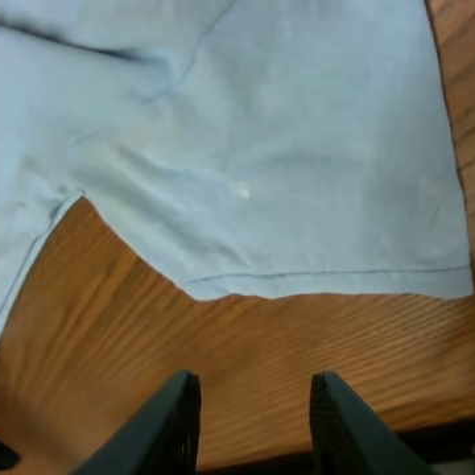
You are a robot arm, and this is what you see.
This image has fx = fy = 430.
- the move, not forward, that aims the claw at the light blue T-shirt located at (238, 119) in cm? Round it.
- left: 1cm and up: 4cm
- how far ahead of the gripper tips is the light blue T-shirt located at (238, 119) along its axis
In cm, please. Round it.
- 13cm
